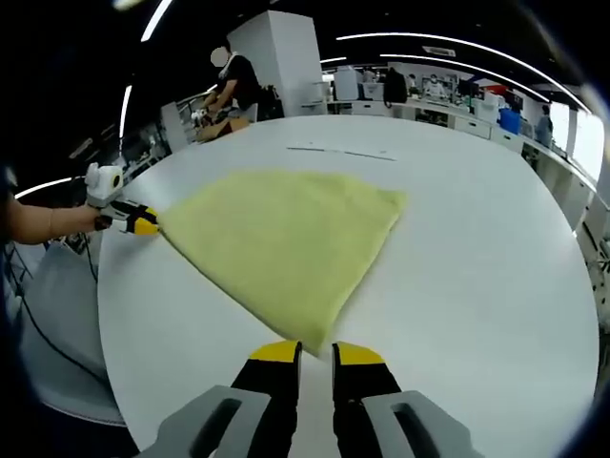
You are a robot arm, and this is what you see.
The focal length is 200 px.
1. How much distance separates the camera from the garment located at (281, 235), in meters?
0.220 m.
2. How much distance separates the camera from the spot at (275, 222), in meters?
0.238 m.
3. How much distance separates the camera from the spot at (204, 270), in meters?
0.200 m.
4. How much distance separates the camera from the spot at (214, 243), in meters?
0.231 m.
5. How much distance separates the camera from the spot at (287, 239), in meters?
0.212 m.
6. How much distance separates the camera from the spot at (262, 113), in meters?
1.291 m.
